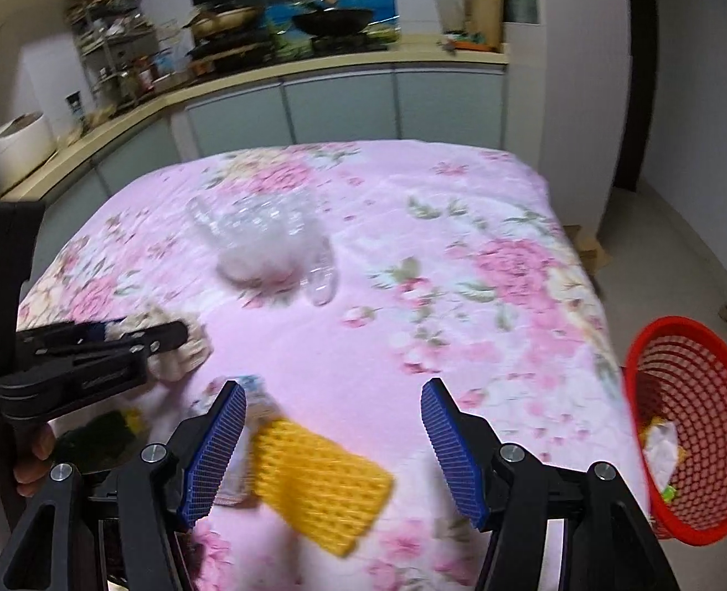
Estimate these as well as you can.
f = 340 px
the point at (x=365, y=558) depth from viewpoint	13 centimeters
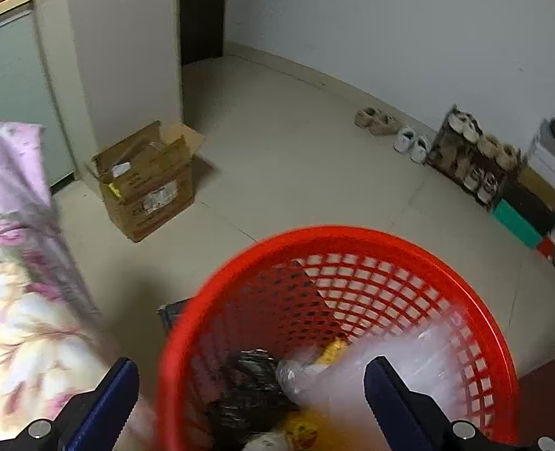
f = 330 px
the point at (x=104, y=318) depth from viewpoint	79 centimeters
